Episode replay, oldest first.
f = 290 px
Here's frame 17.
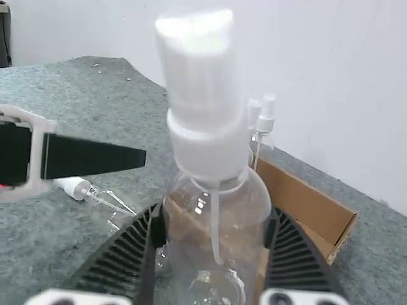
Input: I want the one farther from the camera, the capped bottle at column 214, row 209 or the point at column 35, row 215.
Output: The point at column 35, row 215
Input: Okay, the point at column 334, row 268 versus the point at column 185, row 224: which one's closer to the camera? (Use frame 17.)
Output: The point at column 185, row 224
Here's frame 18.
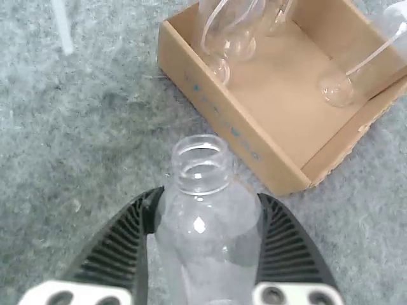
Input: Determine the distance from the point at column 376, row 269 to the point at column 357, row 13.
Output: 22 centimetres
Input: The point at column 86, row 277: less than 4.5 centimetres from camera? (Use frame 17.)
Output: No
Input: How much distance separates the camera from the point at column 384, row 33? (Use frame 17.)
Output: 37 centimetres
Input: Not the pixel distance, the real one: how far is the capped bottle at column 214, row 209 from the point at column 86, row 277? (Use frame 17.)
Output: 5 centimetres
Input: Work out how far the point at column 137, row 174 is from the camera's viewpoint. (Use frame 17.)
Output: 38 centimetres
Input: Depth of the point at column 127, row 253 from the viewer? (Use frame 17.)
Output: 9 centimetres
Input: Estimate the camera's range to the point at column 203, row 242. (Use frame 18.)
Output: 11 centimetres
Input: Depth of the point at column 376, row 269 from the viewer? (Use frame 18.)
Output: 24 centimetres
